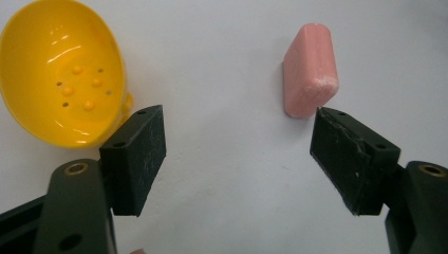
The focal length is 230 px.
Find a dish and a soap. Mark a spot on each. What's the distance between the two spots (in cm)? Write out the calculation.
Dish: at (59, 74), depth ≈ 18.0 cm
Soap: at (309, 69), depth ≈ 18.7 cm
Gap in the image plane ≈ 20.0 cm
Depth gap = 18.7 − 18.0 = 0.7 cm
Distance = √(gap in the image plane² + depth gap²) = √(20.0² + 0.7²) = 20.0 cm
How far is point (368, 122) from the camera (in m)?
0.237
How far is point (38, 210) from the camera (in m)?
0.063
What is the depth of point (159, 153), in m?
0.100
